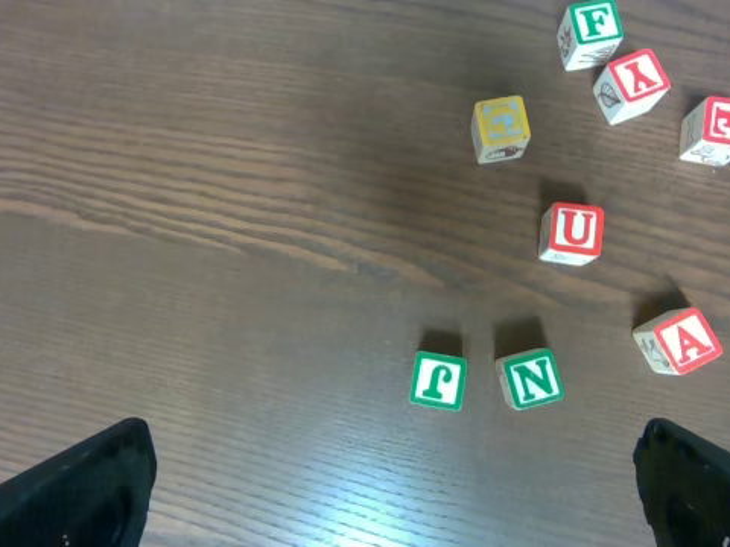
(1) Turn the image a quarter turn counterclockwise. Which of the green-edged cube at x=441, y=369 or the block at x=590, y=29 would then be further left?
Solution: the block
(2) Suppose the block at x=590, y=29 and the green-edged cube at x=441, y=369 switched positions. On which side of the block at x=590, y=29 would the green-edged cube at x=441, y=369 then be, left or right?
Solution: right
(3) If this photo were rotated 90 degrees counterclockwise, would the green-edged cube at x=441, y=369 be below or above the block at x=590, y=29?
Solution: below
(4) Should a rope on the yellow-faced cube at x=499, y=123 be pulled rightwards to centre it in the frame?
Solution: no
